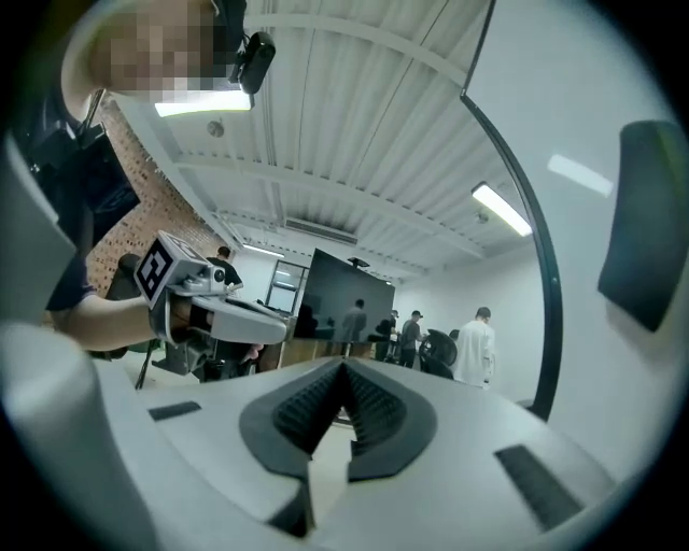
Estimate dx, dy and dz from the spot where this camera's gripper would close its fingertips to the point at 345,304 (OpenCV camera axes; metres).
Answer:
(0.021, 0.231, 1.351)

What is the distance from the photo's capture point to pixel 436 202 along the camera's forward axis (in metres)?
2.050

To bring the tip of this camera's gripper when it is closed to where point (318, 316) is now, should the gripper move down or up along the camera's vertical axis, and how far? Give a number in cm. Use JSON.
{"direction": "down", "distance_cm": 29.9}

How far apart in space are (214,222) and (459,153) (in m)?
4.559

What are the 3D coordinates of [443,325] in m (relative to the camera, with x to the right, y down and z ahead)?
(2.259, 1.199, 3.255)

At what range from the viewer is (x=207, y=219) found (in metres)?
2.842

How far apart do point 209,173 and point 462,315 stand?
17.990 ft

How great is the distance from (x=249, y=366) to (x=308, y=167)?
7.676ft

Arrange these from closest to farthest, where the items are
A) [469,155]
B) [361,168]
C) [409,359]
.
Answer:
[469,155] < [361,168] < [409,359]

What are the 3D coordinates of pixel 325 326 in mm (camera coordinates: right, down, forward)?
(-148, 448, 1305)

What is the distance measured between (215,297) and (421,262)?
446.2 centimetres

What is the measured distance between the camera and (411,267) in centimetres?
427.1

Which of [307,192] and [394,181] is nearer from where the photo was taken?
[394,181]

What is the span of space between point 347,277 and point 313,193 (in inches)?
65.62

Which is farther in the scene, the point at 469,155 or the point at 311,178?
the point at 311,178

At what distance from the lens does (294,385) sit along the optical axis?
0.069 m

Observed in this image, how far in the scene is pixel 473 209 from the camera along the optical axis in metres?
1.917

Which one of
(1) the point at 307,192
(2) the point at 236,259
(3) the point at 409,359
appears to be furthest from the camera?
(2) the point at 236,259

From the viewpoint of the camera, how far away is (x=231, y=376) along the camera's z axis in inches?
40.54

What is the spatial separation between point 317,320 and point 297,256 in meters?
3.183

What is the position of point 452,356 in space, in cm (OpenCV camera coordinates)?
(48.7, 37.5, 59.7)

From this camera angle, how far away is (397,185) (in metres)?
1.937

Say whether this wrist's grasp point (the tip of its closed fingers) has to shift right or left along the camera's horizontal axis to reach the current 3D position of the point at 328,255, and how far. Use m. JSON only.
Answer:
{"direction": "left", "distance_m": 0.115}

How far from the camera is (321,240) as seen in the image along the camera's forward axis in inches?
126.57

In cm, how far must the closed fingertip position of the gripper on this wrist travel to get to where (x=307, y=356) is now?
189.9

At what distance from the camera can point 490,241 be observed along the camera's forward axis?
2.442m

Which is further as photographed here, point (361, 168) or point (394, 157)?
point (361, 168)
